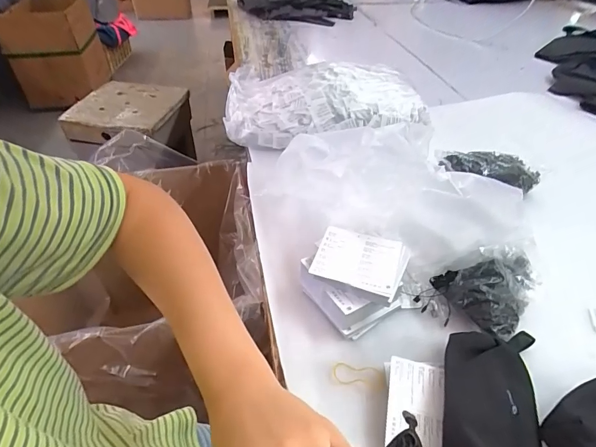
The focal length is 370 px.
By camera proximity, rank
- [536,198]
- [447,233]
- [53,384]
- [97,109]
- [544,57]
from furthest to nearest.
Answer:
[97,109] > [544,57] > [536,198] > [447,233] > [53,384]

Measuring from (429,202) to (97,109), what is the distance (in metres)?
1.542

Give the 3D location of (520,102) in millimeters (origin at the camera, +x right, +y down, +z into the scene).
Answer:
(561, -306, 941)

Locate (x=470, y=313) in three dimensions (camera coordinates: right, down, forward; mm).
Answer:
(212, 110, 457)

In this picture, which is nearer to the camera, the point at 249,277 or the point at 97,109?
the point at 249,277

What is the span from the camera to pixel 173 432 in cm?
38.3

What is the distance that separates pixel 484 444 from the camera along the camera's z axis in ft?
1.007

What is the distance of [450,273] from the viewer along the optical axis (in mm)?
494

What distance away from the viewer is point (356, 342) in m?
0.450

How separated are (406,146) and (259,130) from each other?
35.0 cm

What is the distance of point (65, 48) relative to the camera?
2.302m

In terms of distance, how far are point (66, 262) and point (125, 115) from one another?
57.32 inches

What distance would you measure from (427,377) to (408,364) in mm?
23

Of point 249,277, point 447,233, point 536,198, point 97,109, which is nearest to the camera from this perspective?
point 447,233

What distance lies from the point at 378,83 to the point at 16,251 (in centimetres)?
73.0

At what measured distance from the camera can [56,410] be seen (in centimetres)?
27.3

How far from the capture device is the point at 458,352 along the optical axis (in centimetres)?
39.6

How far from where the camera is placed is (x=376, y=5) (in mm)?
1787

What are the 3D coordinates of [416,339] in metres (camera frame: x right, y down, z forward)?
(0.145, 0.142, 0.458)

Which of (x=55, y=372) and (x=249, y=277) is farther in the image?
(x=249, y=277)

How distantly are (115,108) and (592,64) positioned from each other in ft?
5.507

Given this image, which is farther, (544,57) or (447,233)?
(544,57)

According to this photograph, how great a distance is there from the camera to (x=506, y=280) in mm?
453
